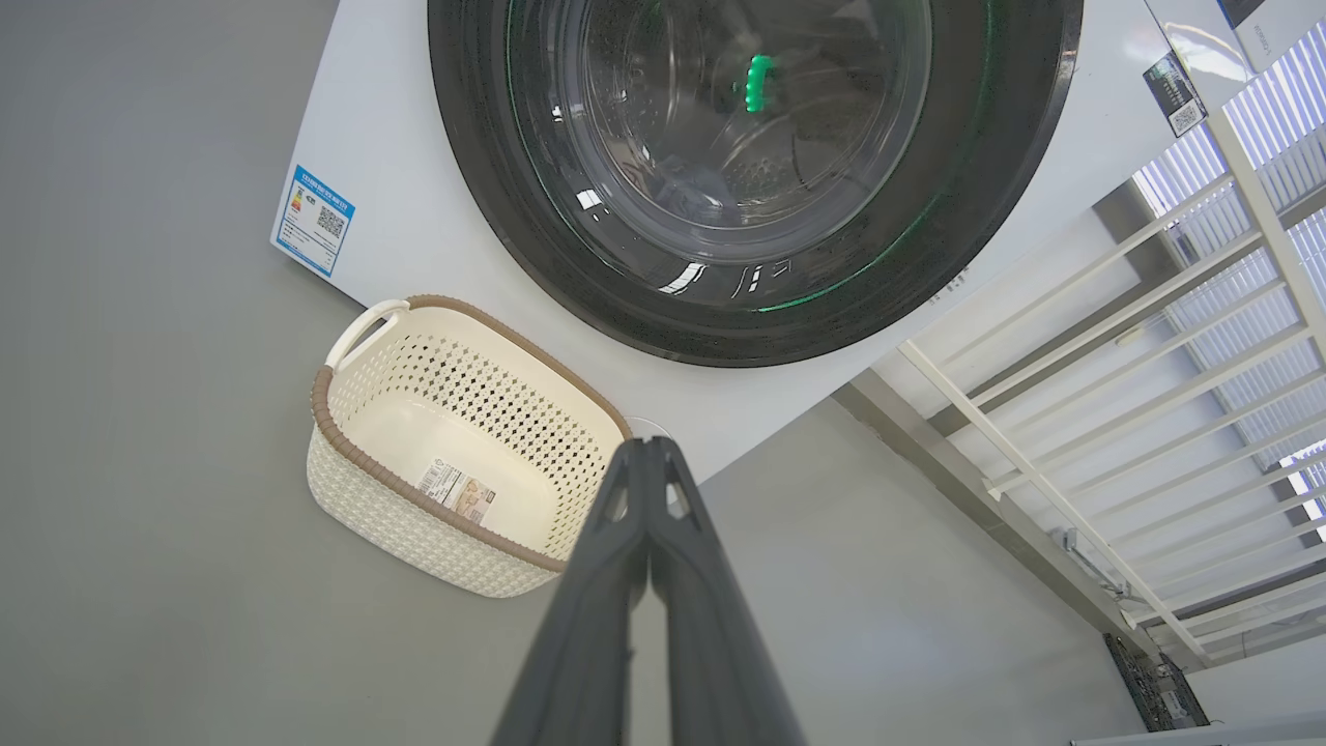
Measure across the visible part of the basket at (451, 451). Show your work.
Real span ≈ 23.3 cm
Edges: (392, 553), (519, 336)
Apparent span = √((519 - 392)² + (553 - 336)²) = 251 px
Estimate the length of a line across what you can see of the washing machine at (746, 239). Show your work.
Real span ≈ 75.4 cm
Edges: (271, 239), (1045, 239)
Apparent span = 1045 - 271 = 774 px
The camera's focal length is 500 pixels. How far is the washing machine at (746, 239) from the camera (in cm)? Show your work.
Distance = focal length · real span / apparent span = 500 · 75.4 / 774 = 48.7 cm
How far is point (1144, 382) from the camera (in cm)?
138.0
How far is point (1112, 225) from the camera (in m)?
1.166
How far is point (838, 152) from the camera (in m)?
0.418
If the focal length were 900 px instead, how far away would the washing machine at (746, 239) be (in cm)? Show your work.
Distance = focal length · real span / apparent span = 900 · 75.4 / 774 = 87.7 cm
